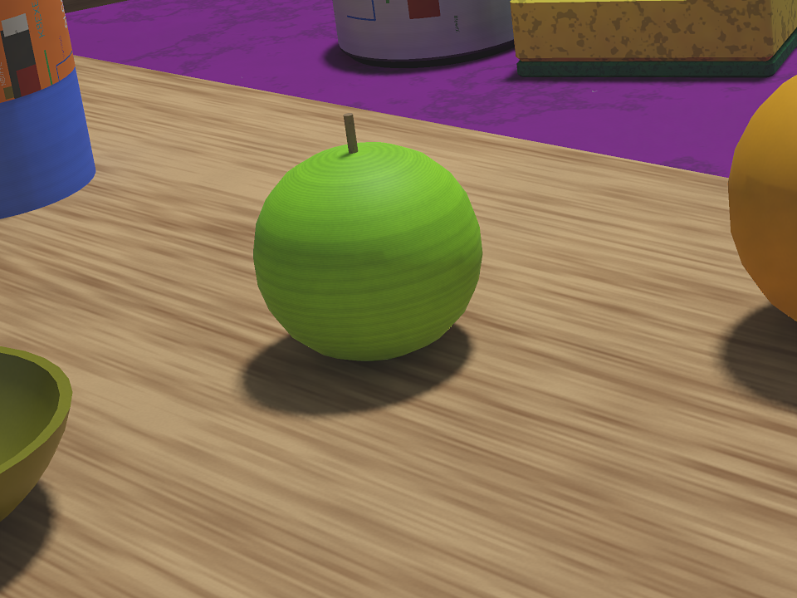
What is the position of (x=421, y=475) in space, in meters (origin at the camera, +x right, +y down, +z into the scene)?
(0.005, 0.041, 0.435)

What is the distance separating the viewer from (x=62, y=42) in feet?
2.14

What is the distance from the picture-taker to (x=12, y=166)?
642mm

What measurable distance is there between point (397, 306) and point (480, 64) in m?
0.30

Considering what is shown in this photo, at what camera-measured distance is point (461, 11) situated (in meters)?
0.74

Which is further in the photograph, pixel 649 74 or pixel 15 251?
pixel 649 74

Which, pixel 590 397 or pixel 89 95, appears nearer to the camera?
pixel 590 397

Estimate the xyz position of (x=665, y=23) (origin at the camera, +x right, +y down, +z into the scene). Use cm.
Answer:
(9.9, -10.2, 69.2)

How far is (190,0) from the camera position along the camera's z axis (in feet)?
3.02

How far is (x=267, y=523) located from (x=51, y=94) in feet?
0.89

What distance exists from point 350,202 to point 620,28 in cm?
26.2

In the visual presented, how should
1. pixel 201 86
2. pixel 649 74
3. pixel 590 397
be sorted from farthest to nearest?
pixel 201 86, pixel 649 74, pixel 590 397

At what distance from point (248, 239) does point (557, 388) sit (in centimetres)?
16.0

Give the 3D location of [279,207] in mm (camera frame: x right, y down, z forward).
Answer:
(-30, -23, 478)

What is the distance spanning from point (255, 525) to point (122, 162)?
0.29 meters

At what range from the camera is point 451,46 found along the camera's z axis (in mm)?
748

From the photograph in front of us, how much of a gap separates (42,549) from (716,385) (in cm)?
16.6

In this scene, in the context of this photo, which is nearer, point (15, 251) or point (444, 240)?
point (444, 240)

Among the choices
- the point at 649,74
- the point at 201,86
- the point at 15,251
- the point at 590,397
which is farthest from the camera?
the point at 201,86

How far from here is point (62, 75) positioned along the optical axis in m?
0.65

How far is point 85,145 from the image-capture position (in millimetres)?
670

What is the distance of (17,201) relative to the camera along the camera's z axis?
0.65m

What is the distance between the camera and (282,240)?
0.47 metres
